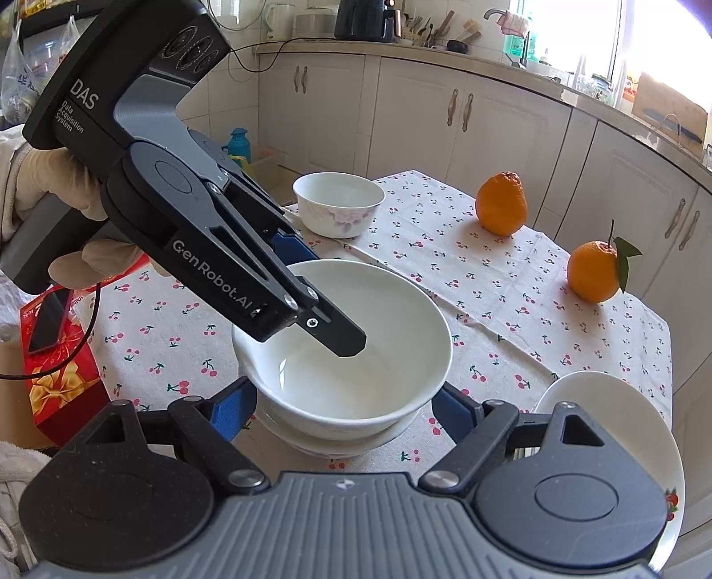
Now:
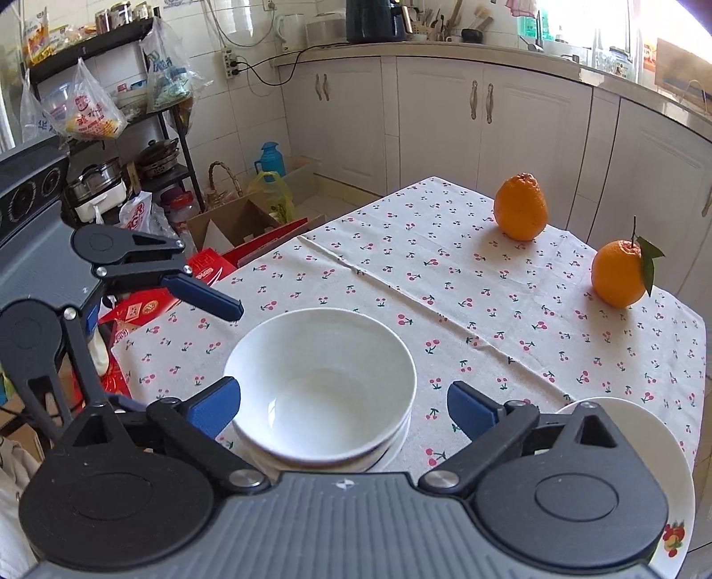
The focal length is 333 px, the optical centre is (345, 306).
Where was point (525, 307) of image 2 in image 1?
[507, 293]
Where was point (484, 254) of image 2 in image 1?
[466, 243]
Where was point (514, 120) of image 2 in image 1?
[489, 131]
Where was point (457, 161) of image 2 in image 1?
[427, 165]
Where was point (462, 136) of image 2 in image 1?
[435, 141]
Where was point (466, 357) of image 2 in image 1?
[458, 333]
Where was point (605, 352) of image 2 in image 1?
[583, 340]
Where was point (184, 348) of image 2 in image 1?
[157, 307]
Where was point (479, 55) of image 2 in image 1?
[463, 65]
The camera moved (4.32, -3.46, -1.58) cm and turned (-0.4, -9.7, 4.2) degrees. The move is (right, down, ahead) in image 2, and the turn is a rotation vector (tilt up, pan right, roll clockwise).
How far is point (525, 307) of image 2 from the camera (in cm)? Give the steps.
In image 1: (507, 293)
Lens distortion: too large to triangulate
Estimated depth ≈ 33.3 cm
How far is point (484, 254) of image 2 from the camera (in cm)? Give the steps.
In image 1: (466, 243)
Lens distortion: too large to triangulate
Estimated depth ≈ 40.7 cm
